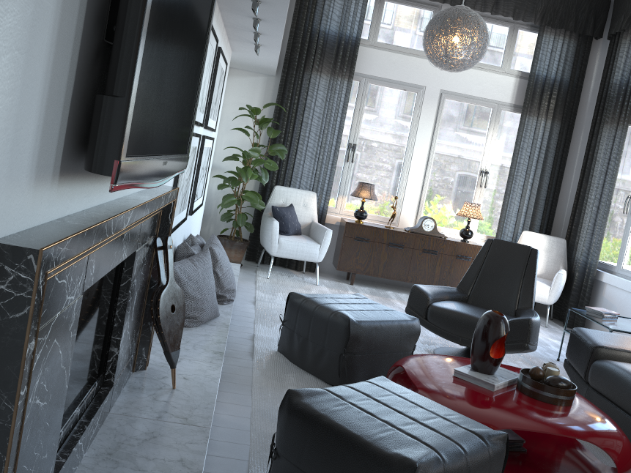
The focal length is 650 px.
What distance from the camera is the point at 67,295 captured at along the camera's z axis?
1.38 meters

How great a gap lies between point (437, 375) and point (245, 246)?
3.44 m

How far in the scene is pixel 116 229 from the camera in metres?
1.56

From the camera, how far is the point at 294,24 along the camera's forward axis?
631 cm

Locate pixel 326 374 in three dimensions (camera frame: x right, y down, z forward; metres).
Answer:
(0.06, 0.72, 3.42)

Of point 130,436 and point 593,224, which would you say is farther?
point 593,224

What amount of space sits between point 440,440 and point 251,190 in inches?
191

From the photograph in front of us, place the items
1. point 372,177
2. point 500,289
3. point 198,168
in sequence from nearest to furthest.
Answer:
point 198,168 < point 500,289 < point 372,177

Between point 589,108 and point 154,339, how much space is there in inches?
216

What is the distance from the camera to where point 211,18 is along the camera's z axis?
2.29 metres

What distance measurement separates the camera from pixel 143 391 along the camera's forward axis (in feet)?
8.16

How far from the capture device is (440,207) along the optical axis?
682cm

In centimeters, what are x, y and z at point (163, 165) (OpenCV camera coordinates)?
(-42, -20, 180)

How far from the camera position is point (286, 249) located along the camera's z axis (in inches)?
232

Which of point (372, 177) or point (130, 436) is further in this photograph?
point (372, 177)

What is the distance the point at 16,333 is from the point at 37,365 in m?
0.27

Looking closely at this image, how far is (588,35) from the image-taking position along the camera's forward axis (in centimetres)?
659

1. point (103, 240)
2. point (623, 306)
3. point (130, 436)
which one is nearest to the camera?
point (103, 240)

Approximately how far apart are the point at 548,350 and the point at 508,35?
3298mm

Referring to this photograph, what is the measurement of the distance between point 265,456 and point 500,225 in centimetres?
482

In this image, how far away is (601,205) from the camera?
20.2ft

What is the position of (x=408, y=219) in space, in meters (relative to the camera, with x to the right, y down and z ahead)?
(0.97, -0.18, 6.79)

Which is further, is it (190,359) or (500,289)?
(500,289)
